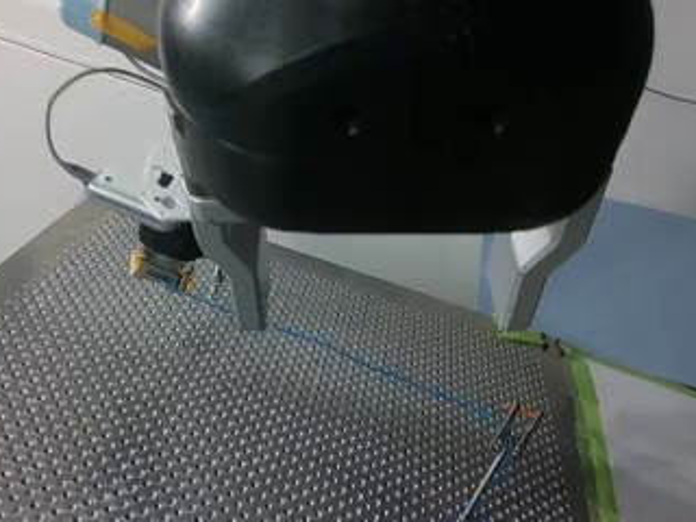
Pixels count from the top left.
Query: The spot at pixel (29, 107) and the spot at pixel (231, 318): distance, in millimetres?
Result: 980 millimetres
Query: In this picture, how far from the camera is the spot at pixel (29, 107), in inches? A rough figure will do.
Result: 61 inches
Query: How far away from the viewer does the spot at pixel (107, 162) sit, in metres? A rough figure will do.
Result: 1.59 metres
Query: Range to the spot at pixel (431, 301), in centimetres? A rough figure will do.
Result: 111 centimetres
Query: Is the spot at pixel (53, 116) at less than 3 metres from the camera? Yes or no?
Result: yes
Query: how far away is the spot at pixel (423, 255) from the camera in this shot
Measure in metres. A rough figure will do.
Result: 1.59 metres
